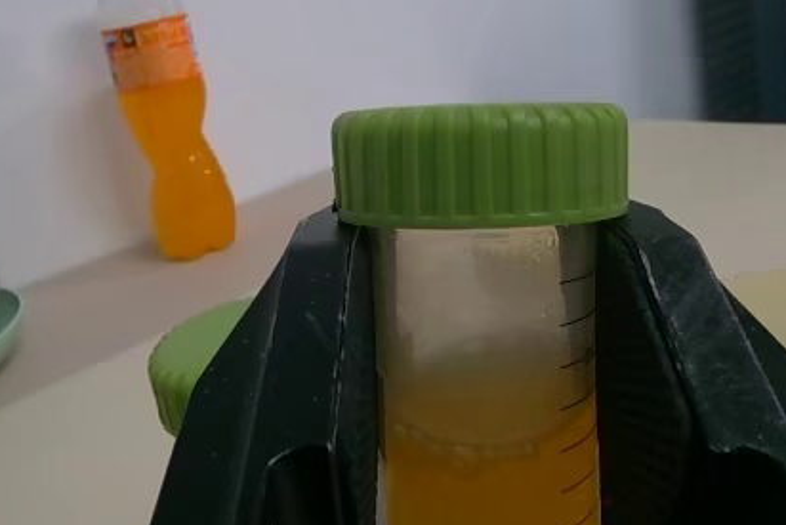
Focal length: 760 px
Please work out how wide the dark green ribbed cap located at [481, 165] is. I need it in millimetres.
12 mm
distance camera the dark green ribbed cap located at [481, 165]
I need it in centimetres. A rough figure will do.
7 cm
